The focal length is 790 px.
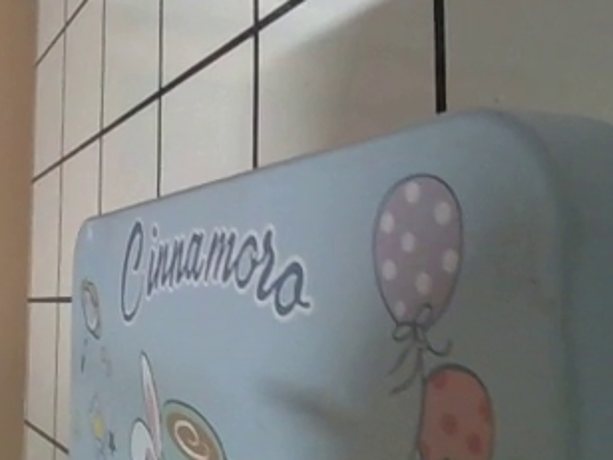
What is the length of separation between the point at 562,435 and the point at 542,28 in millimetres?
128

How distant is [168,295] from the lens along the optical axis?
147 millimetres

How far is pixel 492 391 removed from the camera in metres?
0.076

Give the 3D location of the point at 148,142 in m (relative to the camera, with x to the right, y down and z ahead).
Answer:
(-0.080, -0.044, 0.392)

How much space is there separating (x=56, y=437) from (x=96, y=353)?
1.266 feet

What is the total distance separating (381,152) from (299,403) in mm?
35

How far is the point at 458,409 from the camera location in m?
0.079

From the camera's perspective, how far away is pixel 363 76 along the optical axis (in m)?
0.235

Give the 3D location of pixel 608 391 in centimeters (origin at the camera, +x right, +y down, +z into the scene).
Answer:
(2.5, 1.4, 7.0)

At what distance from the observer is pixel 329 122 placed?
249mm

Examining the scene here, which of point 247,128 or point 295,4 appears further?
point 247,128

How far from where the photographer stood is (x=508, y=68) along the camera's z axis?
0.187 meters

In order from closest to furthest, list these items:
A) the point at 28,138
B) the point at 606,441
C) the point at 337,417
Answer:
the point at 606,441 → the point at 337,417 → the point at 28,138

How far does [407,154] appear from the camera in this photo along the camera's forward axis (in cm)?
9.1

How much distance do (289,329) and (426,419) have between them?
0.031m

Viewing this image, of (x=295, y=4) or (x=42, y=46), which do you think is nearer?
(x=295, y=4)

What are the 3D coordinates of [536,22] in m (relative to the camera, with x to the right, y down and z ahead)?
(0.049, -0.045, 0.181)

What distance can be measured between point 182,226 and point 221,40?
0.193 metres

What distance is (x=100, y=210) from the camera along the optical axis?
0.461m

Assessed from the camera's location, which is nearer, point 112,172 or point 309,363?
point 309,363

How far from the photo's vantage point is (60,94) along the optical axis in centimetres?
56.2

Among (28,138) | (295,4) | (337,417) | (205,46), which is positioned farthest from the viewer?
(28,138)
